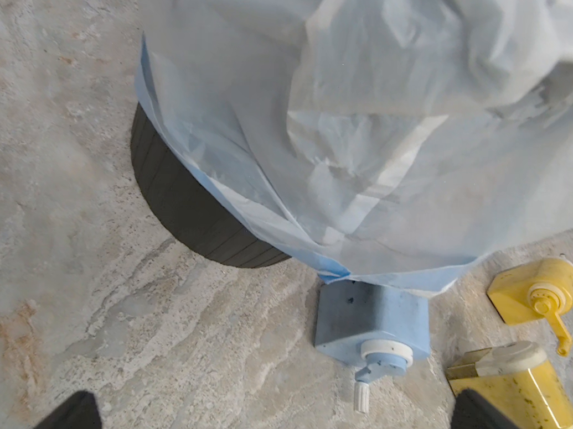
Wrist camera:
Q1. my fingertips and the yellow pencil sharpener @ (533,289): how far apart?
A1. approx 448 mm

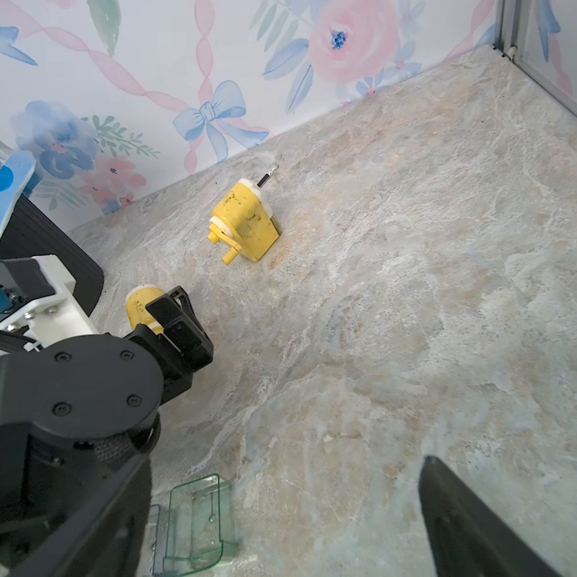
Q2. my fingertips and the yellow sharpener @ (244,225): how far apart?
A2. approx 339 mm

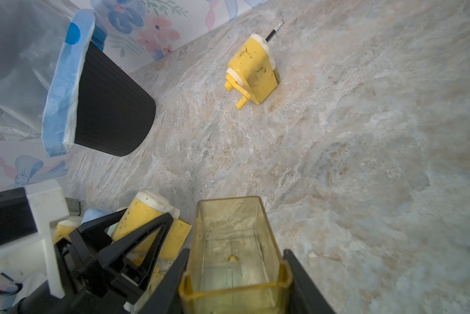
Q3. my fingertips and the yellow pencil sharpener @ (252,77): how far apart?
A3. approx 251 mm

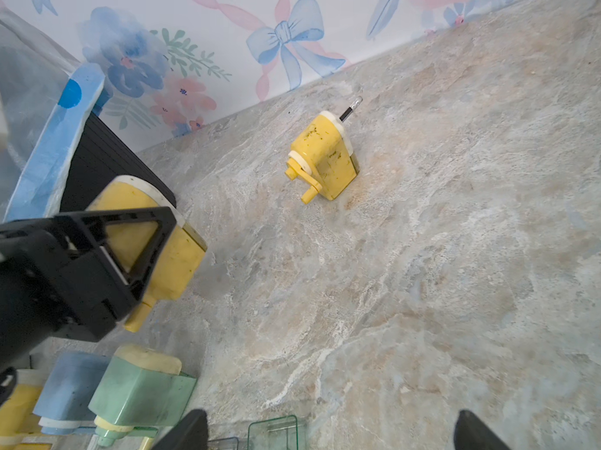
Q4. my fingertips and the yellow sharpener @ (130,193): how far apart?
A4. approx 226 mm

